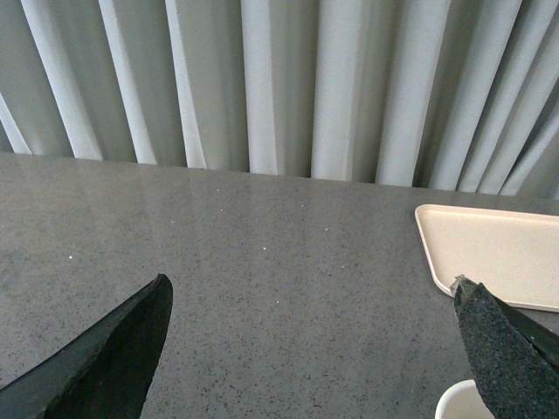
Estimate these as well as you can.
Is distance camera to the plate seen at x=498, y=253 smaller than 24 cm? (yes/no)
no
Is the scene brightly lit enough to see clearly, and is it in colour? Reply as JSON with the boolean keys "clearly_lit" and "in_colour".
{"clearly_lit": true, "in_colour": true}
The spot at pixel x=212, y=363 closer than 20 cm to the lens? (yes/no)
no
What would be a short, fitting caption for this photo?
Robot gripper over a speckled grey tabletop
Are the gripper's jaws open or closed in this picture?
The gripper is open, with its two dark fingers spread well apart.
